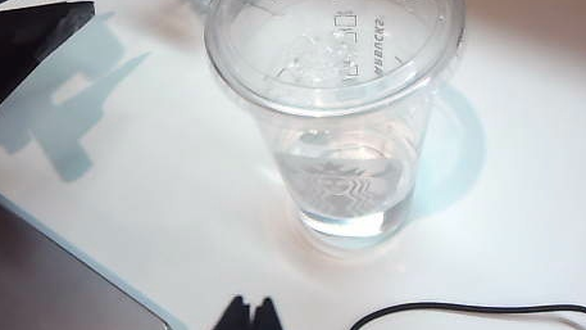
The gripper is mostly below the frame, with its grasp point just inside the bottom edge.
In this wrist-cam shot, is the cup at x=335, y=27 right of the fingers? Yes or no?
yes
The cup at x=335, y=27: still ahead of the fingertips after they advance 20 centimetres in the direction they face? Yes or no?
no
